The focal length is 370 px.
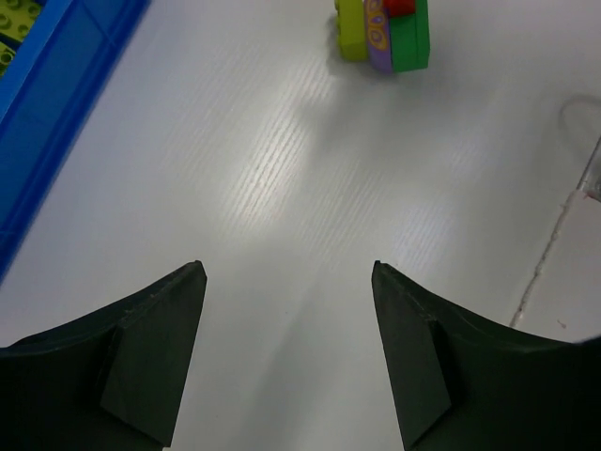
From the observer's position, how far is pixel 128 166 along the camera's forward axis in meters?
0.293

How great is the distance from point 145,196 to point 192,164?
0.148 ft

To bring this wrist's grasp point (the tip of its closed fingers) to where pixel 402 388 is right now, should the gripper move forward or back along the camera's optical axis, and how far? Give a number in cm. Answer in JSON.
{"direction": "back", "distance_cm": 4.0}

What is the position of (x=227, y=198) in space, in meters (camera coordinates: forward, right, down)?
(0.303, -0.063, -0.022)

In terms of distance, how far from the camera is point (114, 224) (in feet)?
0.950

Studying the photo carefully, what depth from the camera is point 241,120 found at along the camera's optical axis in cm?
30.8

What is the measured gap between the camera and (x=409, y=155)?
0.327m

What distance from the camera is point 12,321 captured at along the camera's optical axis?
276 millimetres

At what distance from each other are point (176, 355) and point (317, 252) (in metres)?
0.202

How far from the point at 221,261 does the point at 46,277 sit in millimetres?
133

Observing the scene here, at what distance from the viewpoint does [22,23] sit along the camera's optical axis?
0.264 metres

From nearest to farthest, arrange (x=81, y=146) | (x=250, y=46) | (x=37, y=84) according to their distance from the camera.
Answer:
(x=37, y=84), (x=81, y=146), (x=250, y=46)

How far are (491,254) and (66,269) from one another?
1.178 feet

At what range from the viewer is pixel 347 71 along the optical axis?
1.060 ft

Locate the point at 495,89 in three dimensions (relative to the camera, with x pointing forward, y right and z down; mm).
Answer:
(342, 179, -128)

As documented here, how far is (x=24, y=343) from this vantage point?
7.5 cm

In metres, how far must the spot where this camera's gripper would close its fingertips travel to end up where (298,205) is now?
0.166

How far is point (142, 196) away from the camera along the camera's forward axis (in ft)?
0.964

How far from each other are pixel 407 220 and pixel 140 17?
0.281m

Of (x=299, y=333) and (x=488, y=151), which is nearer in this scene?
(x=299, y=333)

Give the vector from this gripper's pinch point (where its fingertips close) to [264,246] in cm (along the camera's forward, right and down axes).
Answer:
(15.6, -2.6, -0.1)

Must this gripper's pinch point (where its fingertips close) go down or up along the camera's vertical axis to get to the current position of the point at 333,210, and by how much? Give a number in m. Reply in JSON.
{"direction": "up", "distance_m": 0.031}

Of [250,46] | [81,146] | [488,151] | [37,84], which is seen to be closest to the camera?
[37,84]

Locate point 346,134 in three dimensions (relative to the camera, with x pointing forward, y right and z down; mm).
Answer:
(320, 36, -79)

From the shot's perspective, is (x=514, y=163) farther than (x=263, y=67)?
Yes

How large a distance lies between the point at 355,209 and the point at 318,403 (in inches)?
6.54

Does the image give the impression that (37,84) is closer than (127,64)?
Yes
